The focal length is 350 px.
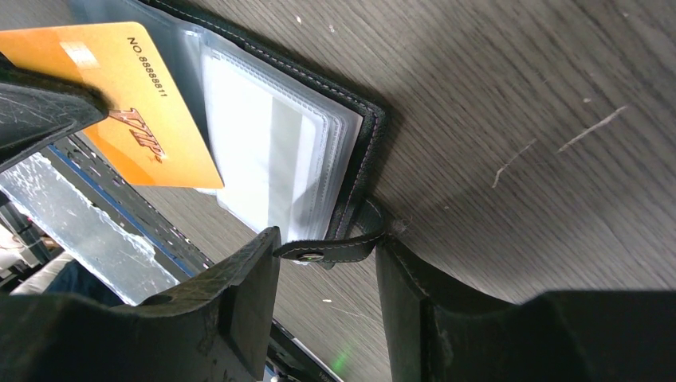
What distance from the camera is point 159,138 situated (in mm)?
152

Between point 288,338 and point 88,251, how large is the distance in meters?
0.428

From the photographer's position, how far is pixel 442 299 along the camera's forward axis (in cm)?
7.4

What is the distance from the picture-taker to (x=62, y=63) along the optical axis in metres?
0.120

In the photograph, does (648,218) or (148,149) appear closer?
(648,218)

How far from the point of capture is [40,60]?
0.120 meters

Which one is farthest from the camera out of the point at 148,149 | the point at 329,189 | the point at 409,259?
the point at 148,149

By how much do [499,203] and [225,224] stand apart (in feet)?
0.558

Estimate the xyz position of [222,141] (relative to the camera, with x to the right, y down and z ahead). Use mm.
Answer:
(-48, -23, 147)

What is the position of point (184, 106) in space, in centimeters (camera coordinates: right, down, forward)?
(-5.9, -3.5, 13.6)

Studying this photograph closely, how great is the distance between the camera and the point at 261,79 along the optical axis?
113 millimetres

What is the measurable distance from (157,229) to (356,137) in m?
0.259

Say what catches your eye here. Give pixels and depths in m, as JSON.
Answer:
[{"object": "orange-yellow credit card", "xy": [135, 104], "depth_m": 0.136}]

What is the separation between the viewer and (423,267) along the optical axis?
99 mm

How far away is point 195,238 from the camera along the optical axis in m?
0.272

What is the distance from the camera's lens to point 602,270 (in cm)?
10.4

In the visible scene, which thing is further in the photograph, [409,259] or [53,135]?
[53,135]

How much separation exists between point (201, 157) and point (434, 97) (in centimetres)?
11.0
